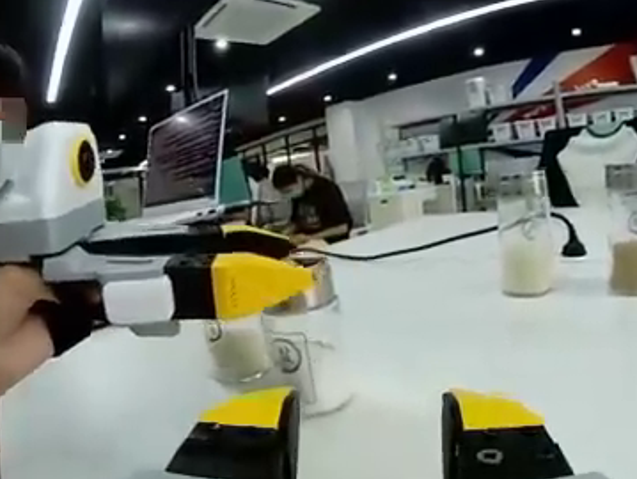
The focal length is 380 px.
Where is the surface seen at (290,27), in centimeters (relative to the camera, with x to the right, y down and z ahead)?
(-33.5, -205.5, 323.9)

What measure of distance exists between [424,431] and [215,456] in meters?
0.137

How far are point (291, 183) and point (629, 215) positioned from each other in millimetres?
2408

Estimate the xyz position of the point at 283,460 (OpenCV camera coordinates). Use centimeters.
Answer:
(-1.0, 5.2, 7.7)

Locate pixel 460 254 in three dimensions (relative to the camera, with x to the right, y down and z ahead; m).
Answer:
(0.225, 0.025, 0.566)

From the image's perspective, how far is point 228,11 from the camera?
272.7cm

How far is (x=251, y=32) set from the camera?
3.220 metres

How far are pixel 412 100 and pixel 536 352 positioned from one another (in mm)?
5704

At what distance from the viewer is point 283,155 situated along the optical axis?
19.538 ft

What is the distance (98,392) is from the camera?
0.254 m

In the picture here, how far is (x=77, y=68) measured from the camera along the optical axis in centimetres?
339.0

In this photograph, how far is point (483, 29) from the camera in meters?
4.244

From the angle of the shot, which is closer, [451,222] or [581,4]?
[451,222]

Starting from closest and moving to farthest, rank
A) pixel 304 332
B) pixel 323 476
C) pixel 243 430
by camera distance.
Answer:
pixel 243 430 → pixel 323 476 → pixel 304 332

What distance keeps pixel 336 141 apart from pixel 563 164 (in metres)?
4.734

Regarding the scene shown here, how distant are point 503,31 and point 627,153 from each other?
4669 mm

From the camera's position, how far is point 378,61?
5261 millimetres

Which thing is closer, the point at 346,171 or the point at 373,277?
the point at 373,277

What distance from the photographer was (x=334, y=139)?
555.6 cm

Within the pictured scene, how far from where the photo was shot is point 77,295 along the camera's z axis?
15.0 cm

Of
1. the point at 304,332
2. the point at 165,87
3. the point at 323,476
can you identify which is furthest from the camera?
the point at 165,87

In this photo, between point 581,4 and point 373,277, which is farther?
point 581,4

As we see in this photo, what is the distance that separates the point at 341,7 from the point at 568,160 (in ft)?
11.491
